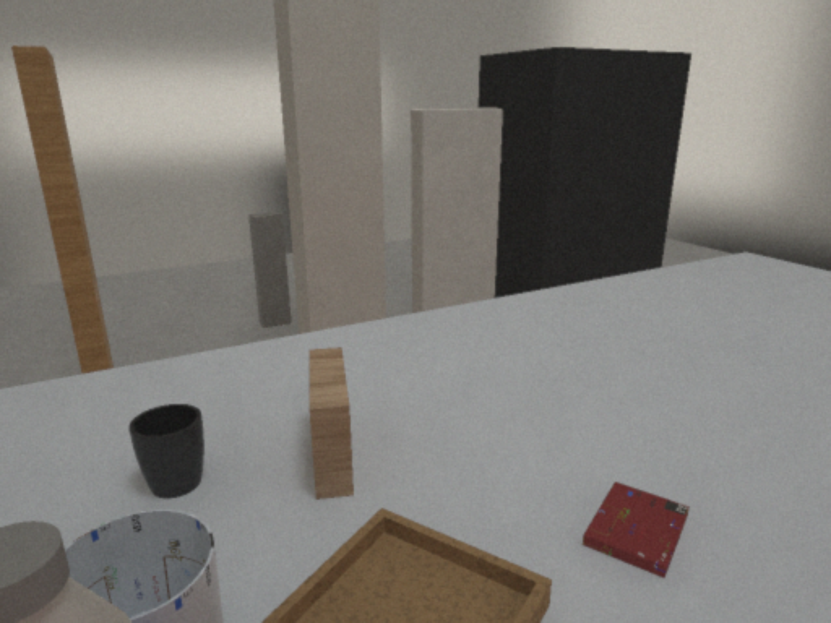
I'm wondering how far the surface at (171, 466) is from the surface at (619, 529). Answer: 31.8 centimeters
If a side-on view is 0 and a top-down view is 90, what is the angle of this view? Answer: 20°
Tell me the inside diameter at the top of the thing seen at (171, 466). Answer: 4.4 centimeters
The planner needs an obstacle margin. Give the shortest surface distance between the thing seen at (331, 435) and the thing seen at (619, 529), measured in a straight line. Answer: 16.7 centimeters
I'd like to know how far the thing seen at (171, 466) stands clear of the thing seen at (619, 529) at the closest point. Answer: 28.3 centimeters
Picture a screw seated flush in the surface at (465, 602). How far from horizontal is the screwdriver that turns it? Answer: 90°
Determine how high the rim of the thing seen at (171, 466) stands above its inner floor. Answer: 5.2 centimeters
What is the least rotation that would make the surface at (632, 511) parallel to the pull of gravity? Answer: 90°
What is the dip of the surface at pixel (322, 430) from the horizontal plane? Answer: 90°
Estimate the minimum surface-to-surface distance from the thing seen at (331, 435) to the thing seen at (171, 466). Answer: 8.2 centimeters
